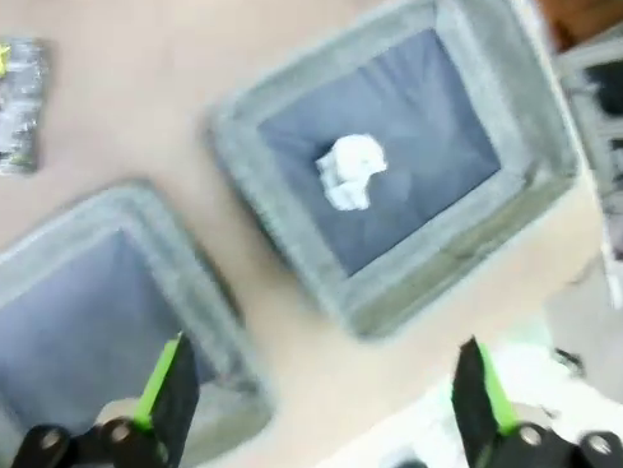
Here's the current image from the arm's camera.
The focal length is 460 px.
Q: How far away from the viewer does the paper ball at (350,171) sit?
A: 35.4 centimetres
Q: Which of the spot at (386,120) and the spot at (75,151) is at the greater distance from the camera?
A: the spot at (386,120)
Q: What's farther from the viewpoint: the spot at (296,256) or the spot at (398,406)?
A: the spot at (398,406)
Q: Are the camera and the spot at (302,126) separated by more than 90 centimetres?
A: no
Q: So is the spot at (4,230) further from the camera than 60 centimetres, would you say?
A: no
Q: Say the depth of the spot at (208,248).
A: 38.8 centimetres
